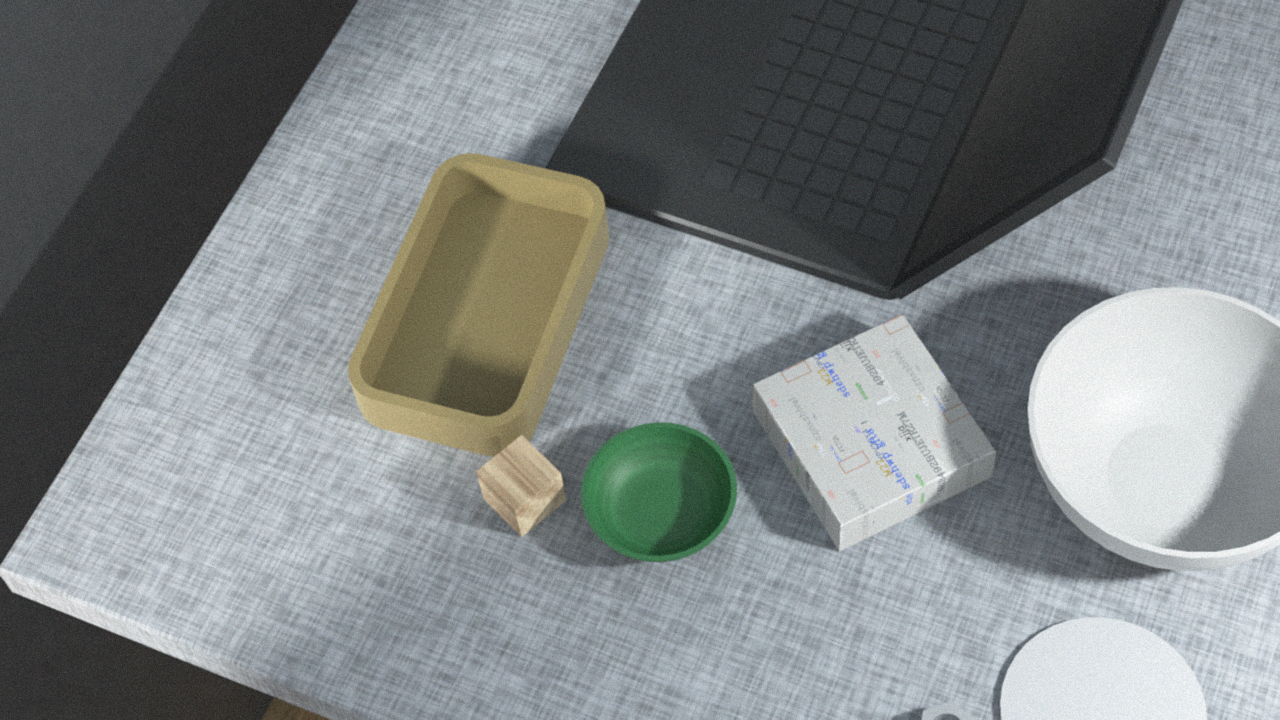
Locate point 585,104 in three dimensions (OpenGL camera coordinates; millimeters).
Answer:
(-32, 149, -1235)

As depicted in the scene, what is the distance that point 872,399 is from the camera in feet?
3.614

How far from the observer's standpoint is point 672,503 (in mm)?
1106

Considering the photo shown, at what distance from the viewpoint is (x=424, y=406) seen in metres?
1.113

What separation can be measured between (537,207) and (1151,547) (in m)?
0.403

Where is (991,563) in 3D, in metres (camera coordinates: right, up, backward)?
(0.179, -0.104, -1.081)

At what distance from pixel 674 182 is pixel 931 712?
345 millimetres

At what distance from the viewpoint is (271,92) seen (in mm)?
1506

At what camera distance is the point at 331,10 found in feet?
5.097

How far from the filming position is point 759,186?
1.196 meters

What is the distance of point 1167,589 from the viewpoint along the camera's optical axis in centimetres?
106.8

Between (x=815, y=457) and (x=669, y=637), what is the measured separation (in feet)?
0.387

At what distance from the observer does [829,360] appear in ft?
3.659

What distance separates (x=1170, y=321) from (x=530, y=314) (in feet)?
1.126

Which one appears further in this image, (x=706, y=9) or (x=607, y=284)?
(x=706, y=9)

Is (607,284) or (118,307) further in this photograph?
(118,307)

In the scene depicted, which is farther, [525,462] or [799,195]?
[799,195]
